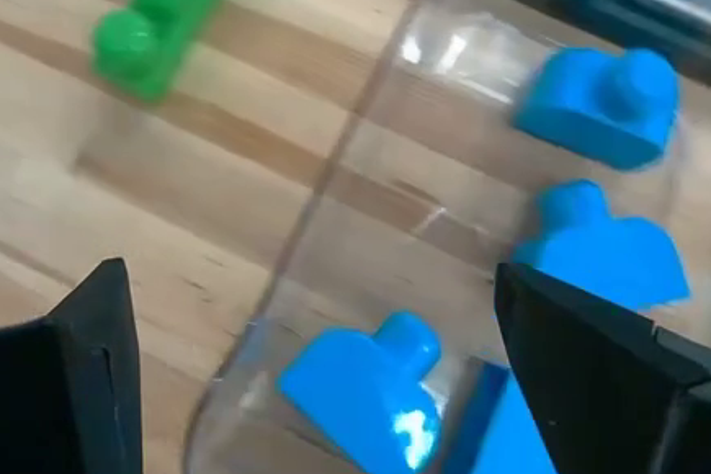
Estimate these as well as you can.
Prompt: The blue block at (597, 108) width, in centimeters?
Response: 6.2

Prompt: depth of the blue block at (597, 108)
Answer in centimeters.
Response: 23.3

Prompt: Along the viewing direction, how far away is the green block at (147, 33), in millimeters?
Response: 235

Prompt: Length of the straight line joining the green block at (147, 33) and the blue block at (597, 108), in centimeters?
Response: 20.1

